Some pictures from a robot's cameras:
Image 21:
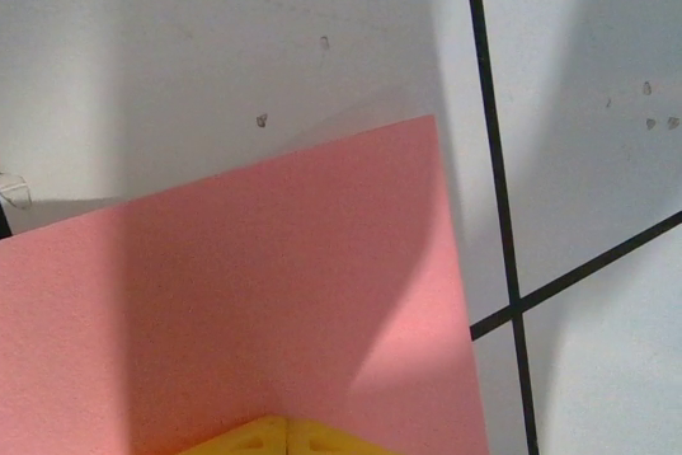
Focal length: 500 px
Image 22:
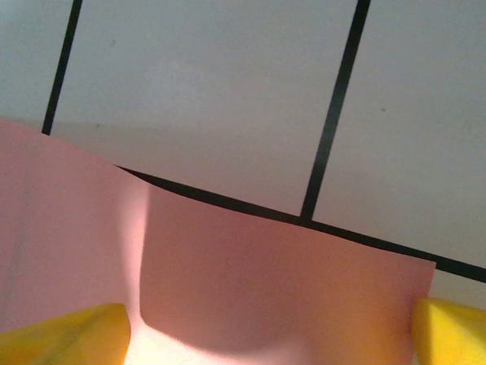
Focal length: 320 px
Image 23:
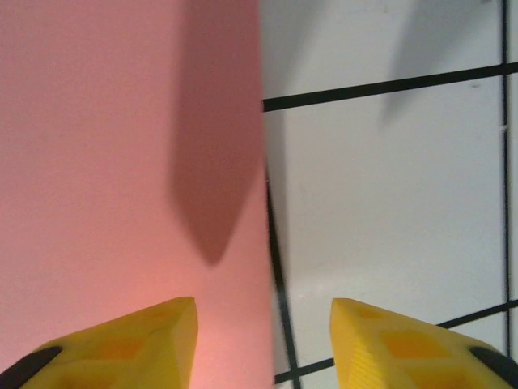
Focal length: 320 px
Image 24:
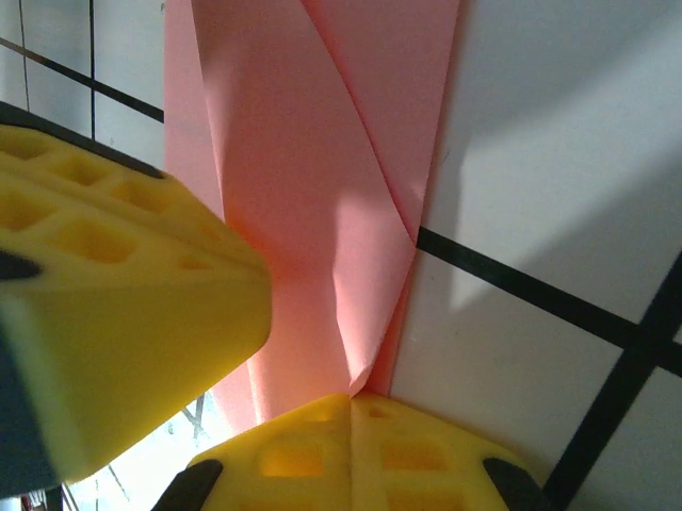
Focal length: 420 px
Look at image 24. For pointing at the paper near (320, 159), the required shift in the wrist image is up.
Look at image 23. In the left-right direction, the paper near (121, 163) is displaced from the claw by 43 millimetres left.
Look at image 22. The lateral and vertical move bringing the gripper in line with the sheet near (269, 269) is 1 millimetre right and 7 millimetres up.
